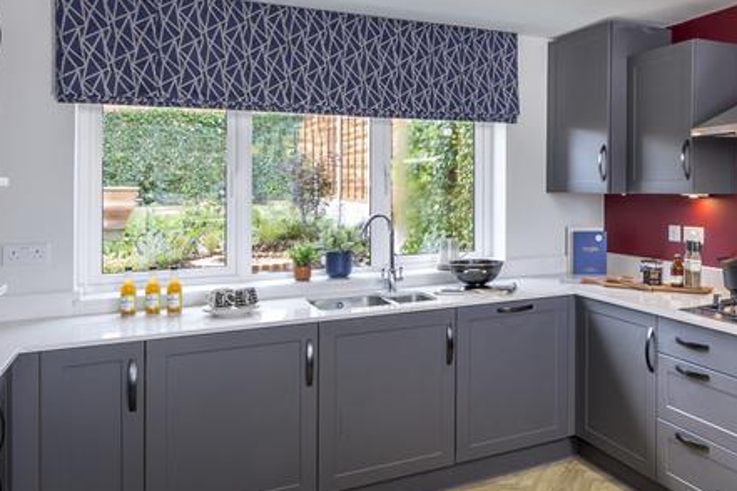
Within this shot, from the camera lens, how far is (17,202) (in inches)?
146

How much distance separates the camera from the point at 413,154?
4473 millimetres

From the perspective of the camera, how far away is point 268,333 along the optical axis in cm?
336

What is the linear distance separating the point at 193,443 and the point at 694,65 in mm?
2774

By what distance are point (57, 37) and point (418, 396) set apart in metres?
2.18

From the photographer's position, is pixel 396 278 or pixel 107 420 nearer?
pixel 107 420

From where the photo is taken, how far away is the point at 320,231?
4301 millimetres

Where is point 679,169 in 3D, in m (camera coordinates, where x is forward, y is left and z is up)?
(3.61, -1.53, 0.38)

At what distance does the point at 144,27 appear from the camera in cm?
382

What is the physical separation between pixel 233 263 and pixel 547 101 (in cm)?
203

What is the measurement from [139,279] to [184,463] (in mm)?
1069

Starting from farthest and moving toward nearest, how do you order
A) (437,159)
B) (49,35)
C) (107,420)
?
(437,159) → (49,35) → (107,420)

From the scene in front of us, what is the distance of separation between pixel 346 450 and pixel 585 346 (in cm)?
132

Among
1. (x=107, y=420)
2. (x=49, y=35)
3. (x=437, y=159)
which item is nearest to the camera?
(x=107, y=420)

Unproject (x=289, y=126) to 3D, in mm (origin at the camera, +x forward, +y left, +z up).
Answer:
(4225, 357, 604)

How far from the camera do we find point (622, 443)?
3.52 metres

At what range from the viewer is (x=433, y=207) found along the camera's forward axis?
178 inches

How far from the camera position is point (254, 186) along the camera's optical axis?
165 inches

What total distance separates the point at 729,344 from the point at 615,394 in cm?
87

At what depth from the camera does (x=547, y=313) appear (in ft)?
12.6

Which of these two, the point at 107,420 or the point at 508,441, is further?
the point at 508,441

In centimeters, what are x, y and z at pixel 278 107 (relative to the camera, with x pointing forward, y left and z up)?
(396, 39, 65)

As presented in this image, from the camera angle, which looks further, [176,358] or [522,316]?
[522,316]
